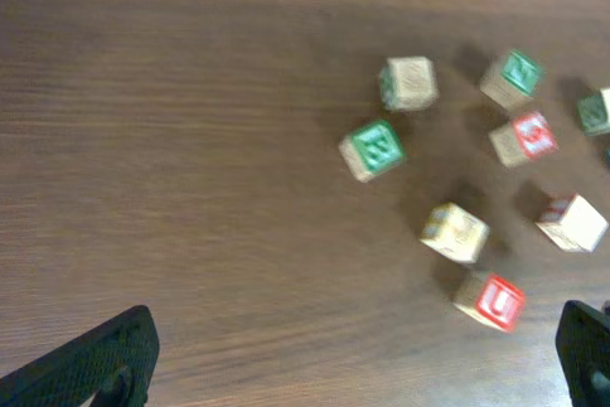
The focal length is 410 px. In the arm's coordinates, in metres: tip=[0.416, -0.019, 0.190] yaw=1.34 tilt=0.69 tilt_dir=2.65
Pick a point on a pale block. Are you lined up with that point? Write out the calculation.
Pale block: pixel (455, 232)
Where the gripper would land, going straight down: (298, 287)
Gap right in the image ≈ 0.107 m
Gap up in the image ≈ 0.039 m
Image right, in the arm's axes = (cos(yaw), sin(yaw)) = (cos(1.34), sin(1.34)) = (0.229, 0.973)
Image up, in the arm's axes = (-sin(yaw), cos(yaw)) = (-0.973, 0.229)
Move = gap right × image right + gap up × image up = 0.107 × (0.229, 0.973) + 0.039 × (-0.973, 0.229) = (-0.013, 0.113) m
Goal = tip + move = (0.416, -0.019) + (-0.013, 0.113) = (0.403, 0.094) m
Length of the move = √((-0.013)² + 0.113²) = 0.114 m
Lined up (within 0.02 m)? 0.114 ≥ 0.02, so no
